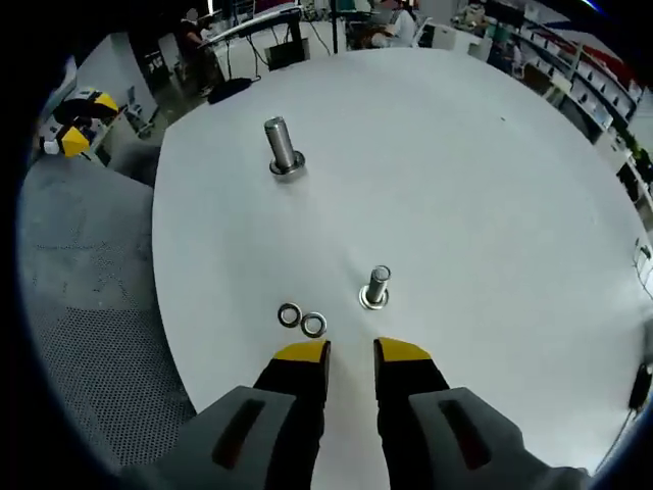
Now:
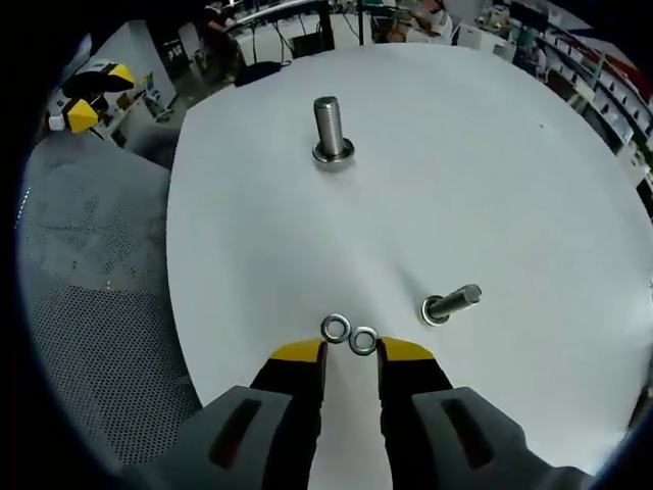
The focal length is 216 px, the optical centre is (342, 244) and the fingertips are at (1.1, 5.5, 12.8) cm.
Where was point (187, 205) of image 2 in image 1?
[168, 220]
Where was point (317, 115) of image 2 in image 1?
[268, 135]
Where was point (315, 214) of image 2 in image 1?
[272, 220]
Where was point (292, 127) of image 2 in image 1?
[256, 142]
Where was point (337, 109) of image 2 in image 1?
[284, 128]
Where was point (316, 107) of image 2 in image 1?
[266, 128]
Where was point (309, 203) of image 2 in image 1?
[267, 211]
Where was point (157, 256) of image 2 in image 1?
[144, 272]
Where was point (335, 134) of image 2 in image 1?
[286, 149]
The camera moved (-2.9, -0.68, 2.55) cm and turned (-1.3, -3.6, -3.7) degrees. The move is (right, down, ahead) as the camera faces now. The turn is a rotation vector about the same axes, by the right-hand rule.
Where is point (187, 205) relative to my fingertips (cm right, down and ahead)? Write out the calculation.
In image 1: (168, 220)
Lens distortion: too large to triangulate
Depth: about 19.5 cm
Right of the camera: about -17.6 cm
Down from the camera: about -4.4 cm
From the fingertips = (right, down, depth) - fingertips = (-17.6, -4.4, 19.5) - (1.1, 5.5, 12.8) = (-18.7, -9.9, 6.7) cm
Between the fingers? no
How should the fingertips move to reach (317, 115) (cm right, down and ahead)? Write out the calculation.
In image 1: (268, 135)
Lens distortion: too large to triangulate
Depth: about 14.1 cm
Right of the camera: about -1.9 cm
Down from the camera: about -9.7 cm
From the fingertips = (right, down, depth) - fingertips = (-1.9, -9.7, 14.1) - (1.1, 5.5, 12.8) = (-3.0, -15.2, 1.3) cm
Between the fingers? no
